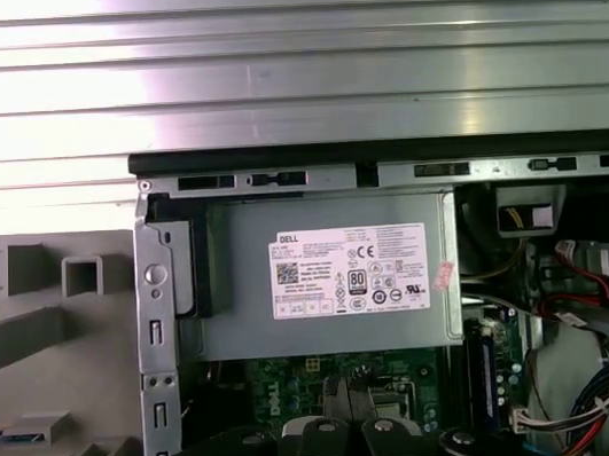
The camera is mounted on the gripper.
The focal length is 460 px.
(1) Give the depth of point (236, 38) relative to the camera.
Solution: 0.383 meters
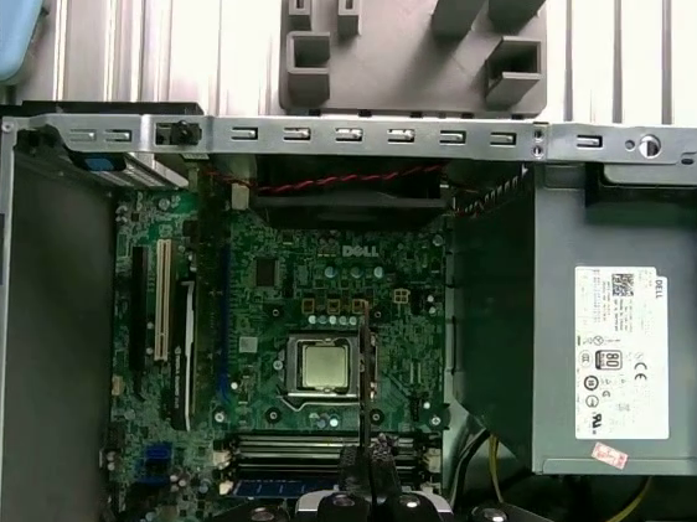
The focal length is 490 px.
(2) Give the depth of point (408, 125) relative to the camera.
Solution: 0.210 meters
